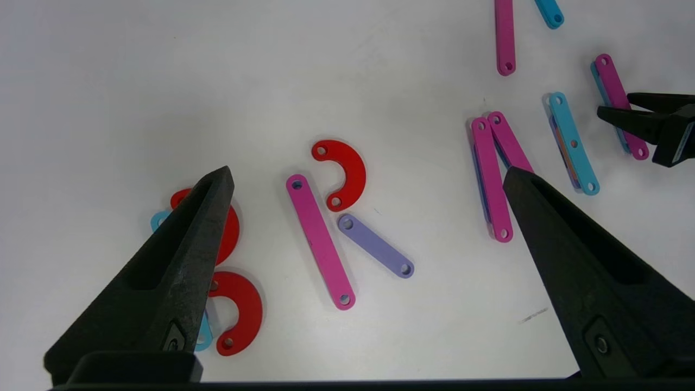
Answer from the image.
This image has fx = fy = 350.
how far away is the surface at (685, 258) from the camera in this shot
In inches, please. About 15.9 inches.
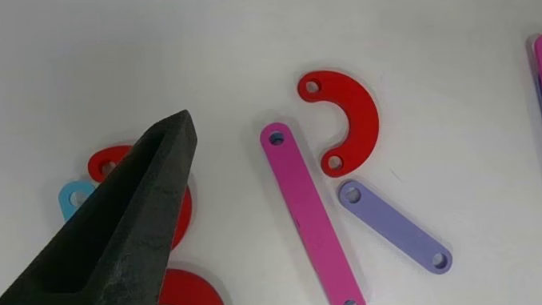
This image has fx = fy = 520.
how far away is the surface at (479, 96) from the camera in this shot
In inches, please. About 13.2 inches.
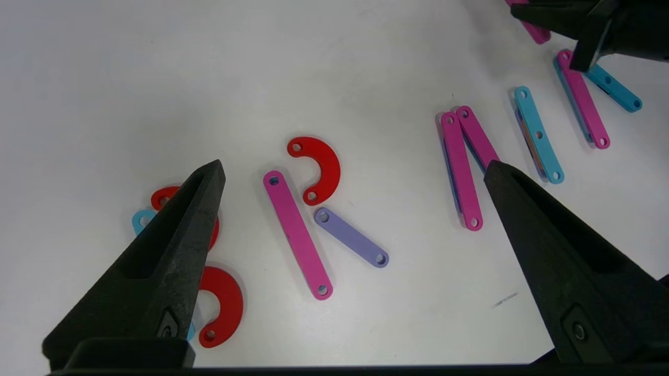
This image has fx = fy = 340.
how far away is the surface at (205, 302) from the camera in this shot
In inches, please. About 12.0 inches.
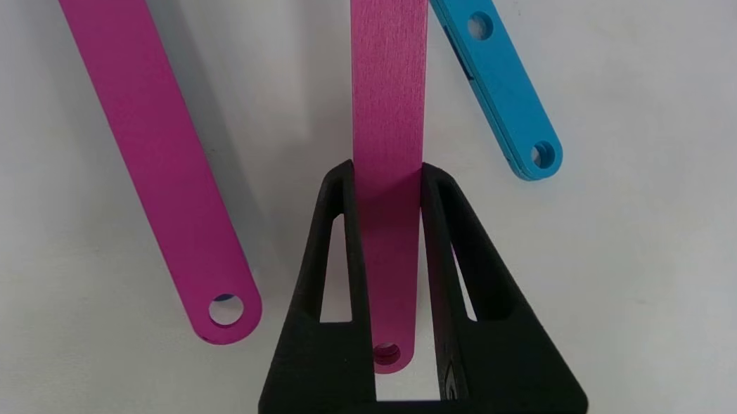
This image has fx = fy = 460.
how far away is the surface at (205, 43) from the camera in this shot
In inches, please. About 5.2 inches.
